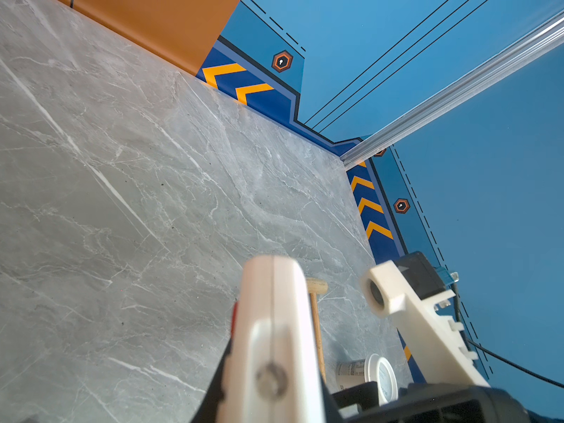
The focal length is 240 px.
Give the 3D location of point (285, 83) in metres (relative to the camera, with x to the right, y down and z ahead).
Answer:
(0.007, -0.281, 0.550)

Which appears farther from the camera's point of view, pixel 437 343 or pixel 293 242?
pixel 293 242

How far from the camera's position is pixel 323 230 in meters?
0.578

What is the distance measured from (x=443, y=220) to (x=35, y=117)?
850mm

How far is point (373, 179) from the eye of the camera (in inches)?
32.85

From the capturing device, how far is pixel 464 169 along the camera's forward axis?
2.188 ft

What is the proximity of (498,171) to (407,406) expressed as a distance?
2.365ft

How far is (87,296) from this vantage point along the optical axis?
22.2cm

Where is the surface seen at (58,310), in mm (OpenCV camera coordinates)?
(-202, 84, 203)

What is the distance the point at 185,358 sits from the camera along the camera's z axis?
0.266 metres

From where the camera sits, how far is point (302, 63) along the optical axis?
519 millimetres

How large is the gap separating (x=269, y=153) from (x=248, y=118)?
8.9 centimetres

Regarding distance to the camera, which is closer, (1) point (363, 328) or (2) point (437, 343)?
(2) point (437, 343)

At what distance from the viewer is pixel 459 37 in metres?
0.553

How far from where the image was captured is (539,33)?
0.567 m

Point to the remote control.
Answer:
[274,330]

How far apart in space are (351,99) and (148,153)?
538 mm

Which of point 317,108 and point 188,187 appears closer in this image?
point 188,187
